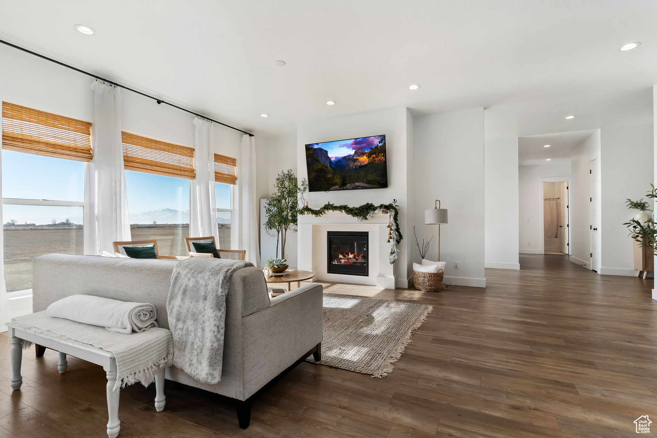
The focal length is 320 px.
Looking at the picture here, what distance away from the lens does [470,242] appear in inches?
204

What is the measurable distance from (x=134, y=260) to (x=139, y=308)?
0.43 meters

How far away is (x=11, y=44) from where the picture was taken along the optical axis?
3.14 m

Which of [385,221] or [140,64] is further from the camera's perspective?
[385,221]

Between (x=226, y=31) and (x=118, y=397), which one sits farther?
(x=226, y=31)

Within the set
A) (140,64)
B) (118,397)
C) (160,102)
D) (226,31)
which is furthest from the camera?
(160,102)

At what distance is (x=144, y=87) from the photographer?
4.30 meters

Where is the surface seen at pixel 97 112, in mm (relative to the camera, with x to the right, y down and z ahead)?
(-2807, -1295, 3875)

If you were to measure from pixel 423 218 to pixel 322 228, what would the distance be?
1.75m

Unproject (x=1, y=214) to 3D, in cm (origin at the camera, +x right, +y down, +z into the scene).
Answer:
(-315, -4, 308)

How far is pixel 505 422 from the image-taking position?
1.67 meters

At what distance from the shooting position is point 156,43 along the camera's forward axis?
10.6 ft

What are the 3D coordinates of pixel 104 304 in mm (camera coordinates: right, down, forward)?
(-1289, 489, 1838)

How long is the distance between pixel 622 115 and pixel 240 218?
23.2ft

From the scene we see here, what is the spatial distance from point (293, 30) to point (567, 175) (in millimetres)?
9945

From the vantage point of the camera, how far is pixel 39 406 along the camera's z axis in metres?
1.83

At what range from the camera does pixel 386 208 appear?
16.4 feet

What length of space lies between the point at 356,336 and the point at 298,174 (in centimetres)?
359

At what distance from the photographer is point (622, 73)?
386cm

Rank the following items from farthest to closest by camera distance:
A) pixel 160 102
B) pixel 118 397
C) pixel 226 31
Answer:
pixel 160 102 > pixel 226 31 > pixel 118 397

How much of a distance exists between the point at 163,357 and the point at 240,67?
3.25 metres

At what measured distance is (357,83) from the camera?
13.6ft
